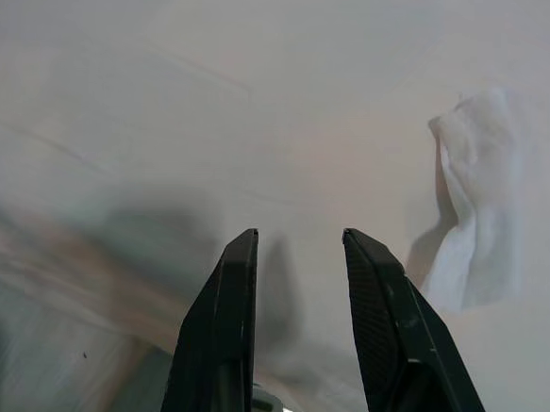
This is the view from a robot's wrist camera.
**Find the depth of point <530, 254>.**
17.7 centimetres.

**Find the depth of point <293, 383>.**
17.9 centimetres.

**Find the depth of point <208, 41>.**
21.6 centimetres.

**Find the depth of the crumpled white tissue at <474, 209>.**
18.4 centimetres.

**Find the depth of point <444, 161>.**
19.4 centimetres.

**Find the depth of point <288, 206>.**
18.2 centimetres.

